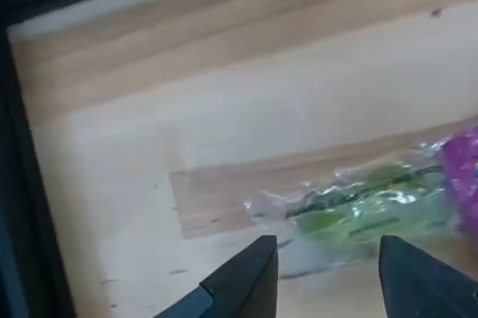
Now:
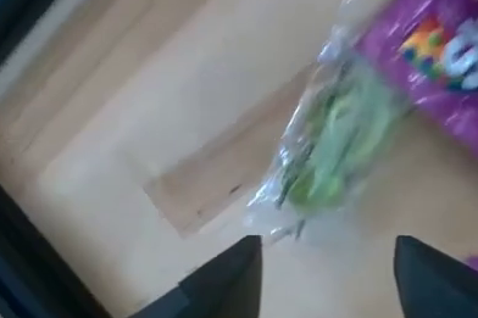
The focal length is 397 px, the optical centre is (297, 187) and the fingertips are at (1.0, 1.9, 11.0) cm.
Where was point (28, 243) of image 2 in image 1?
[25, 178]
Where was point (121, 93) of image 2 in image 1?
[195, 78]
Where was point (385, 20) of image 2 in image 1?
[473, 134]
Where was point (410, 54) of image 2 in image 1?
out of view
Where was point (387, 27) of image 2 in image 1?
[473, 139]
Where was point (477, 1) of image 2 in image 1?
out of view
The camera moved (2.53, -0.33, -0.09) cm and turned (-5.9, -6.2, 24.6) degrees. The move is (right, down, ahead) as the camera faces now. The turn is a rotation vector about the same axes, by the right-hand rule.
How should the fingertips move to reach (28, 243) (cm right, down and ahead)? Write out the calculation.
Match in image 1: (25, 178)
Lens distortion: small
Without the rotation = (25, 178) rotated by (5.9, 6.2, -24.6) degrees = (95, 238)
Disparity in x = 95 - 28 = 67 px
Pixels from centre = 95 - 297 = -202 px
Depth = (focal length × move right - pixels from centre × move ahead) / disparity = (397 × 2.53 - (-202) × (-0.09)) / 67 = (1004.41 - 18.18) / 67 = 986.23 / 67 = 14.7 cm
Right of the camera = (x - centre x) × depth / focal length = (28 - 297) × 14.7 / 397 = -10.0 cm
Down from the camera = (y - centre y) × depth / focal length = (243 - 187) × 14.7 / 397 = 2.1 cm
From the fingertips = (right, down, depth) - fingertips = (-10.0, 2.1, 14.7) - (1.0, 1.9, 11.0) = (-11.0, 0.2, 3.7) cm
Between the fingers? no
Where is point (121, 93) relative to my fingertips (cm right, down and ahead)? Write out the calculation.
Match in image 1: (195, 78)
Lens distortion: small
Without the rotation = (195, 78) rotated by (5.9, 6.2, -24.6) degrees = (192, 82)
Disparity in x = 192 - 121 = 71 px
Pixels from centre = 192 - 297 = -105 px
Depth = (focal length × move right - pixels from centre × move ahead) / disparity = (397 × 2.53 - (-105) × (-0.09)) / 71 = (1004.41 - 9.45) / 71 = 994.96 / 71 = 14.0 cm
Right of the camera = (x - centre x) × depth / focal length = (121 - 297) × 14.0 / 397 = -6.2 cm
Down from the camera = (y - centre y) × depth / focal length = (93 - 187) × 14.0 / 397 = -3.3 cm
From the fingertips = (right, down, depth) - fingertips = (-6.2, -3.3, 14.0) - (1.0, 1.9, 11.0) = (-7.2, -5.2, 3.0) cm
Between the fingers? no
